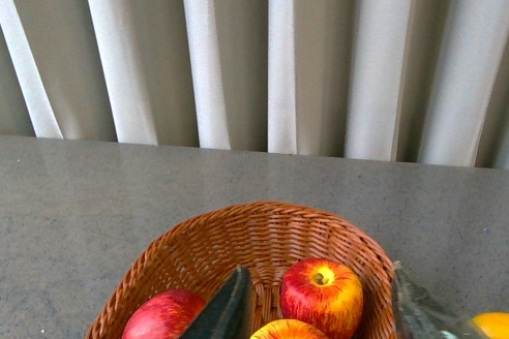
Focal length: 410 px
The along-axis distance from the fingertips to the apple at column 321, row 289 works out to 16.6 cm.
Measured left/right from the fingertips, the apple at column 321, row 289 sits 2.4 cm right.
Aligning the fingers with the apple at column 321, row 289, as seen in the wrist camera, takes a vertical move of 16.0 cm down.
